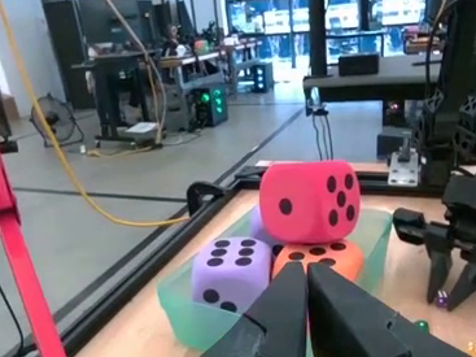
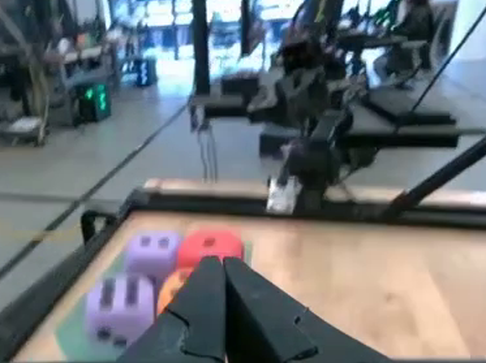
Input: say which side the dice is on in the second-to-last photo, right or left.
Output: right
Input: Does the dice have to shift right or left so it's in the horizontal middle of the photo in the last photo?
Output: right
